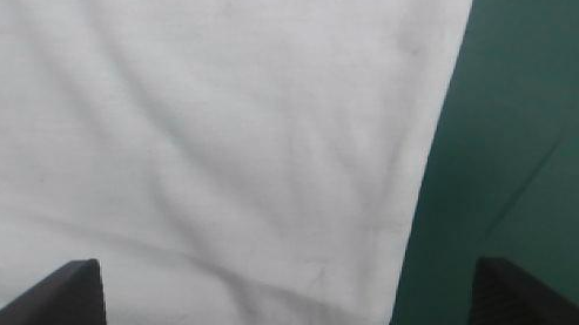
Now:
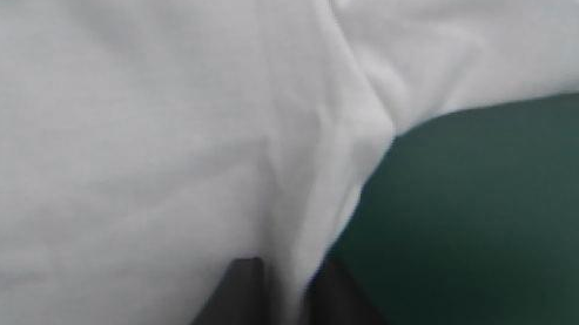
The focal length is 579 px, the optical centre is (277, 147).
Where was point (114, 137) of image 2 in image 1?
out of view
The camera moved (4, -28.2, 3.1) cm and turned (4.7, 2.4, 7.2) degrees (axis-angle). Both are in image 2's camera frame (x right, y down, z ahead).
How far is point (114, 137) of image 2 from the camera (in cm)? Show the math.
In image 1: out of view, so can't triangulate
Depth by eye ≈ 12.6 cm
